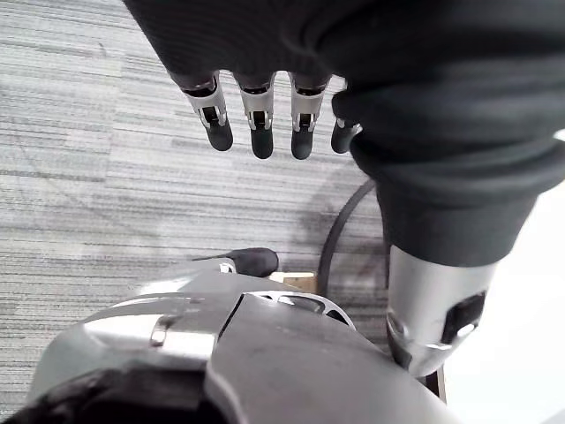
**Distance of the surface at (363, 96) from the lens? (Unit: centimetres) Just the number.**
5.6

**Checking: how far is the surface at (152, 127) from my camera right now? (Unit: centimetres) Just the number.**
57.6

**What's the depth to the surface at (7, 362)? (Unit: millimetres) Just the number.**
477

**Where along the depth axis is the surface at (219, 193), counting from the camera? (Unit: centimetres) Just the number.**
57.7

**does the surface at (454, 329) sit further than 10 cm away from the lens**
no

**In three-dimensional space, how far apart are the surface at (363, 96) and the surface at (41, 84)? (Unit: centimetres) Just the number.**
78.1

